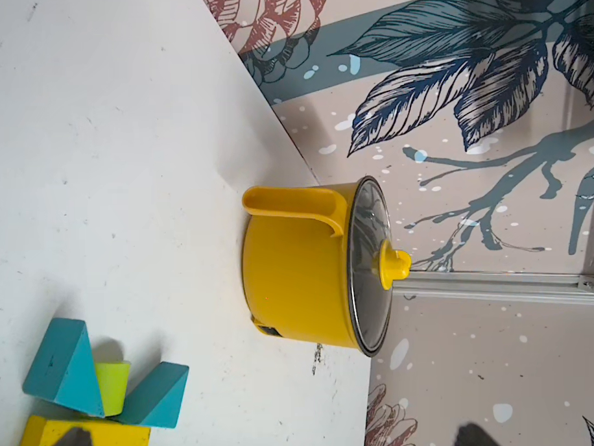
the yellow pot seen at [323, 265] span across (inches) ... 6.7
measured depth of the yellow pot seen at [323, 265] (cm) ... 40.4
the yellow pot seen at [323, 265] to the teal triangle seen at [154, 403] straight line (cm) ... 18.0
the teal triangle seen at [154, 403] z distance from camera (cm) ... 30.3
